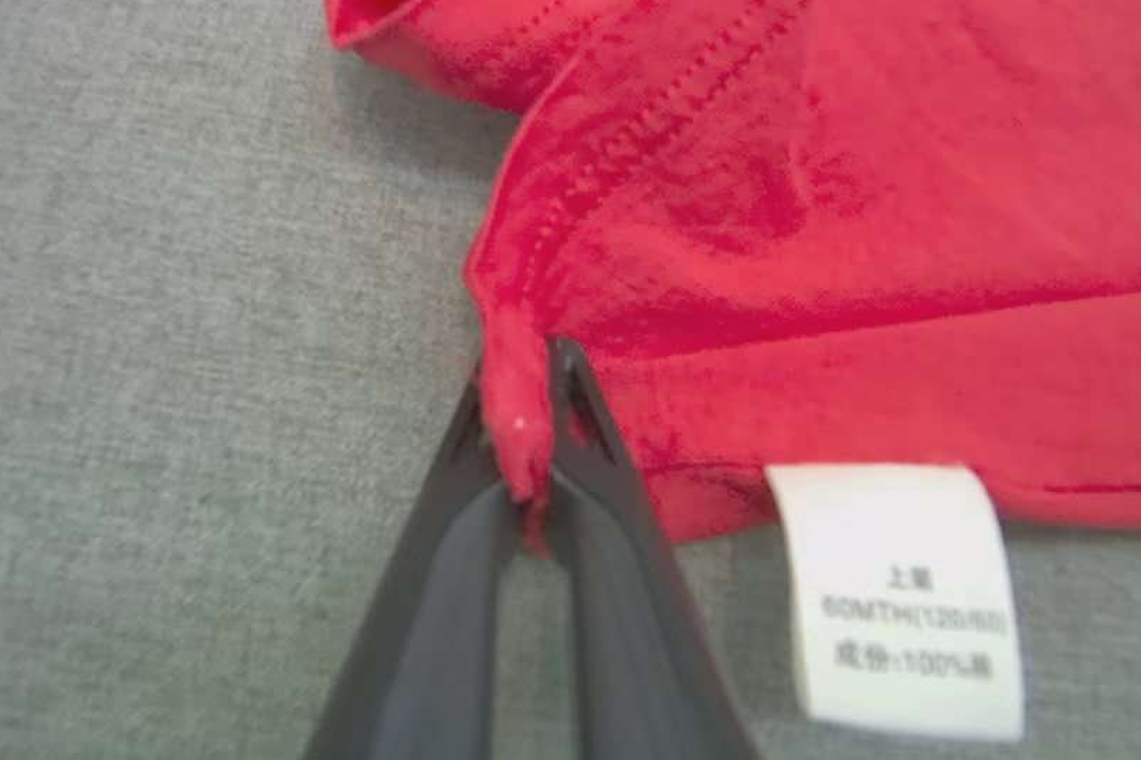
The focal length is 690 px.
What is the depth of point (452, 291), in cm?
10.6
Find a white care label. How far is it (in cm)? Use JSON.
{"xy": [903, 600], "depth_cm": 7.6}
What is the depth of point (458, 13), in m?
0.097
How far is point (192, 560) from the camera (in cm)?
8.7
